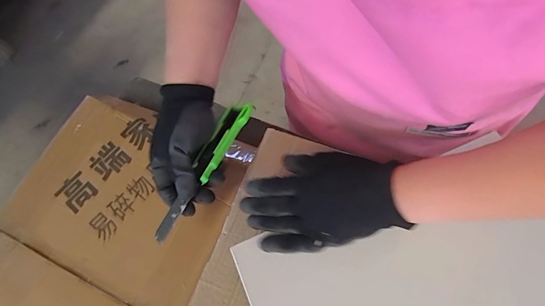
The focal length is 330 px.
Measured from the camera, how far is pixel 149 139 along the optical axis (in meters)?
0.478

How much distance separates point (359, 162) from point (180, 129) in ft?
0.637

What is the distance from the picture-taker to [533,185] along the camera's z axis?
244 millimetres

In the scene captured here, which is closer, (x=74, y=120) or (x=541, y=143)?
(x=541, y=143)

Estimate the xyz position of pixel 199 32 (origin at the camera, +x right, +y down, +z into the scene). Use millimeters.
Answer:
(-81, -134, 372)

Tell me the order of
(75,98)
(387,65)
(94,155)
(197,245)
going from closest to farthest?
(387,65) → (197,245) → (94,155) → (75,98)

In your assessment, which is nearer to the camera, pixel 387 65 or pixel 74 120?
pixel 387 65

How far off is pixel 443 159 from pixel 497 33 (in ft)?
0.492

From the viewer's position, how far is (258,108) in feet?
4.466

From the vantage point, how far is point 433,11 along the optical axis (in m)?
0.158

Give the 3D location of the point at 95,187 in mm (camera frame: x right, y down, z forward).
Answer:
(-240, 47, 454)

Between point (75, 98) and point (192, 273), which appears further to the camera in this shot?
point (75, 98)

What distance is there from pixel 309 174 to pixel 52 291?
1.103ft

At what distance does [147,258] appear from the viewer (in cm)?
41.6

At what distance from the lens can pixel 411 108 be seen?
10.68 inches

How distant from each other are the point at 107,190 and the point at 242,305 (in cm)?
23.5

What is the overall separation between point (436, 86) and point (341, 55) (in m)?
0.073

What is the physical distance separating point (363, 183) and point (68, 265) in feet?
1.199

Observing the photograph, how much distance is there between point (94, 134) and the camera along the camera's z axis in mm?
490

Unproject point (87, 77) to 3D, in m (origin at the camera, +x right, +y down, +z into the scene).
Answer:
(-0.833, -0.340, 1.501)

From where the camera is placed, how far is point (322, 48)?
0.857 ft

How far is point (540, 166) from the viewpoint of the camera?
24.3cm

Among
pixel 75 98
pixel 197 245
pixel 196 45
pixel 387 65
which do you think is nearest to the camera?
pixel 387 65
